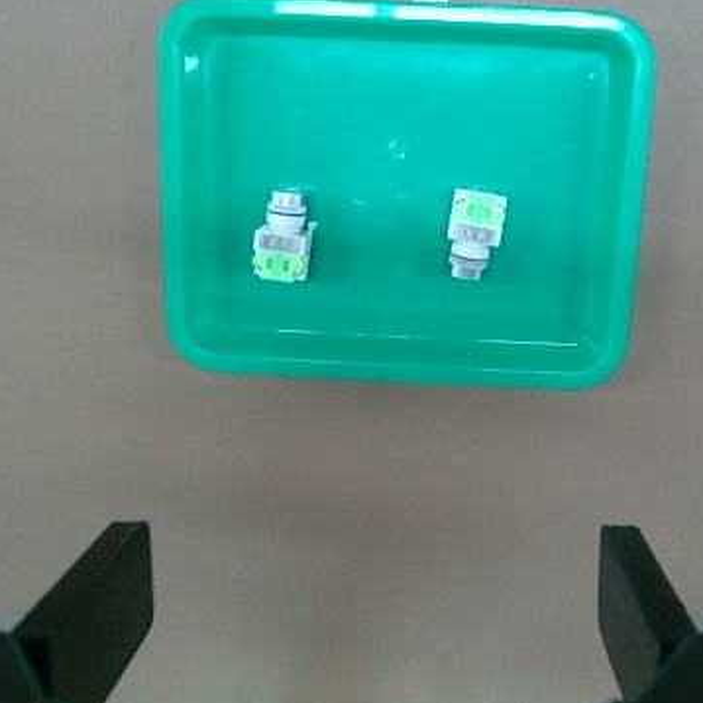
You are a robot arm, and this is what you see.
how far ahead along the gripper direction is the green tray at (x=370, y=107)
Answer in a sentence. For the fingertips to be even with the green tray at (x=370, y=107), the arm must advance 39.2cm.
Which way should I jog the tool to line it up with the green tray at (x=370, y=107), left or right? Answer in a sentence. Aligning the TCP with the green tray at (x=370, y=107) requires a shift to the left.
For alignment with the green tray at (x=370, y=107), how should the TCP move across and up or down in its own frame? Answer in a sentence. Aligning the claw with the green tray at (x=370, y=107) in the end effector's frame takes 3.0cm left and 13.3cm up.
